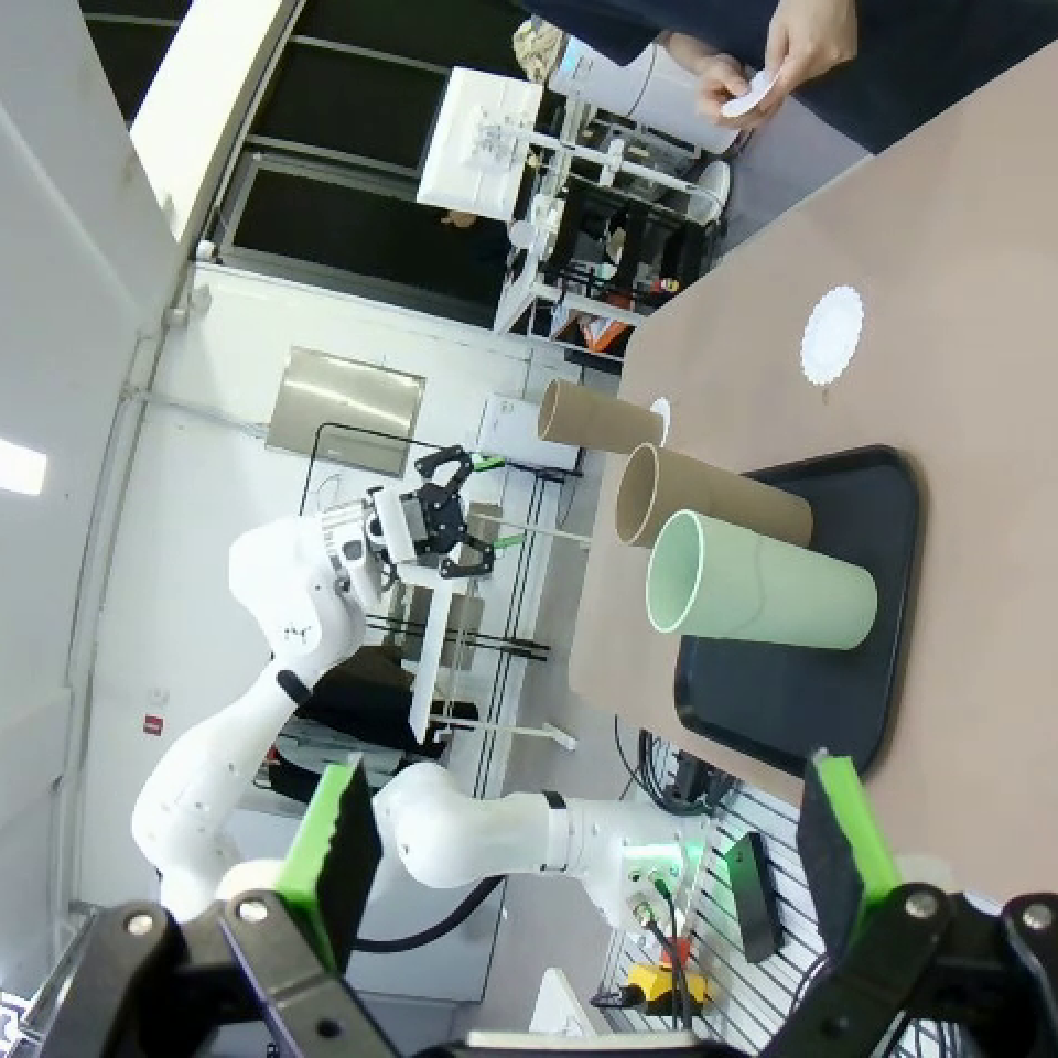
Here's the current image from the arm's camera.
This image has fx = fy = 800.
Input: teleop here, will the mint cup at pixel 724,583 fit between the pads at 1.5 inches open? (yes/no)
Output: No
Input: What's the 3D distance the tray at pixel 768,699 to the mint cup at pixel 724,583, in inches? Tell me briefly.
Output: About 8.6 inches apart.
Input: What distance is the mint cup at pixel 724,583 from the camera at, in inches? Tell me briefly.
Output: About 20.1 inches from the camera.
